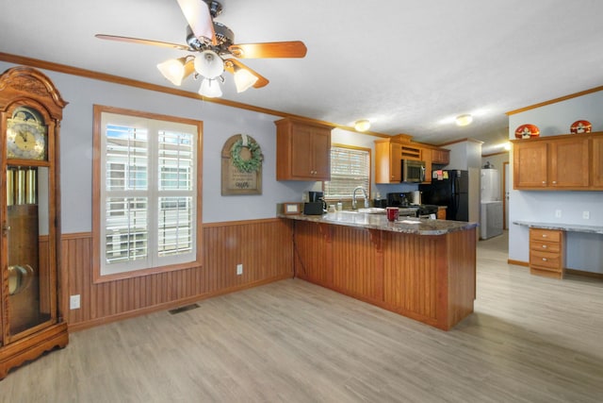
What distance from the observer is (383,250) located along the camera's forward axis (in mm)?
3199

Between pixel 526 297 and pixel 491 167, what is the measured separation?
250 inches

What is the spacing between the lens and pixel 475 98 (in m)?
4.24

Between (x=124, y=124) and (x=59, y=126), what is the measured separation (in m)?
0.59

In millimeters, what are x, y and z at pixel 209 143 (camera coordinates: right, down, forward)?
(-1113, -697, 3576)

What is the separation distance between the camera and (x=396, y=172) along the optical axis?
5.73 metres

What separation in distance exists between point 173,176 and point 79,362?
184 cm

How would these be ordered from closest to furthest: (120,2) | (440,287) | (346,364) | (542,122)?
(120,2), (346,364), (440,287), (542,122)

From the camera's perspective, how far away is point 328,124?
4934 millimetres

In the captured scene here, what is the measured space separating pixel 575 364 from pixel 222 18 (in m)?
3.59

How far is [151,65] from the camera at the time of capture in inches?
108

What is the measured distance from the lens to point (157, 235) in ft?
10.5

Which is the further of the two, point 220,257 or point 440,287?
point 220,257

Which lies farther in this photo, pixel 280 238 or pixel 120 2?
pixel 280 238

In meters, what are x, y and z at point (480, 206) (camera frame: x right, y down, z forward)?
(4.61, 0.12, 7.62)

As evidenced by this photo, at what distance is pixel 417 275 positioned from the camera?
2.90m

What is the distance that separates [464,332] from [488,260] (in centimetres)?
338

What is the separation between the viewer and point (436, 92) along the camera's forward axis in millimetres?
3914

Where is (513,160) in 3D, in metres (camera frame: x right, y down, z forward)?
(3.47, -0.66, 4.82)

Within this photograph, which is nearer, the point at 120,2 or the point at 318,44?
the point at 120,2

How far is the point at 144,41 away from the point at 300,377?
2361 millimetres

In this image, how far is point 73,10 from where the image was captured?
6.37 feet

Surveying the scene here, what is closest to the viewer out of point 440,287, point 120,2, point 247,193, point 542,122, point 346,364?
point 120,2
